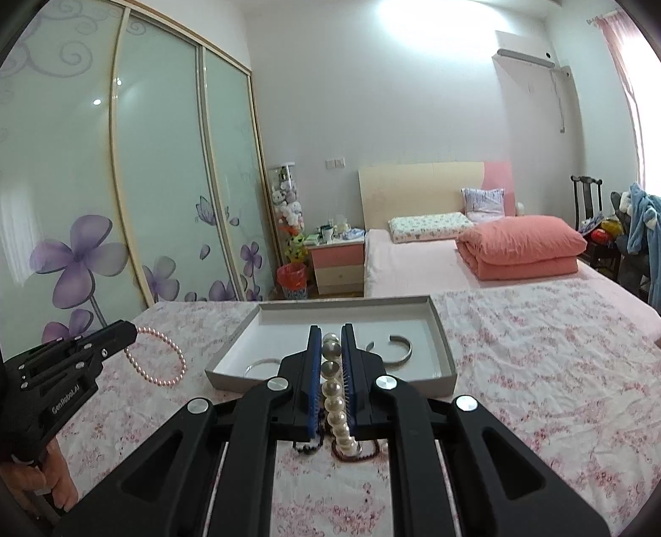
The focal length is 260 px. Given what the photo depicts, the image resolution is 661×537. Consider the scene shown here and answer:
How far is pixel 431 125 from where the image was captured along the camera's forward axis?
1963 millimetres

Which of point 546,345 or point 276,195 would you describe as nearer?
point 546,345

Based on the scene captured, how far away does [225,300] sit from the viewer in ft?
5.420

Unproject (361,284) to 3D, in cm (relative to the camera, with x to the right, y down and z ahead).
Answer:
(26.1, 13.5, 218.3)

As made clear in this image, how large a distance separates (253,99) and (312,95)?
0.585 metres

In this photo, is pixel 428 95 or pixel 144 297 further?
pixel 428 95

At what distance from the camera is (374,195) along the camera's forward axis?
2197 millimetres

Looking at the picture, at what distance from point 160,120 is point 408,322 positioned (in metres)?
1.506

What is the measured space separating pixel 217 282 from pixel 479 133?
2.530 m

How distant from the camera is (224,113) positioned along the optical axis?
1.633m

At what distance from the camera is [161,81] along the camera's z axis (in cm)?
94.9

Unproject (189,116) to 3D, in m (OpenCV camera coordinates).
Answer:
(-0.891, -0.959, 1.264)

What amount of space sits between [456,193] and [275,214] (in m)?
1.667

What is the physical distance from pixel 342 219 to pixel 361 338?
2008 mm

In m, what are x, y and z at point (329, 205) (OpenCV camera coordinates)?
(-0.010, -0.582, 2.353)

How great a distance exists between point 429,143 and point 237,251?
1.865 metres

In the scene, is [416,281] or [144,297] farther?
[416,281]

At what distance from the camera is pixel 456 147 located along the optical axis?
1986mm

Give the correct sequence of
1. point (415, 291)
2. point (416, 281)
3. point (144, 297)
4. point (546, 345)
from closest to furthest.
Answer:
point (546, 345)
point (144, 297)
point (415, 291)
point (416, 281)

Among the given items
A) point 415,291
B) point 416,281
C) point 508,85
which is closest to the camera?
point 415,291

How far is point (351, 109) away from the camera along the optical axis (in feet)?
6.654

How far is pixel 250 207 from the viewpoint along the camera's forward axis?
2.046m

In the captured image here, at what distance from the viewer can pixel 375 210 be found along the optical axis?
7.326ft
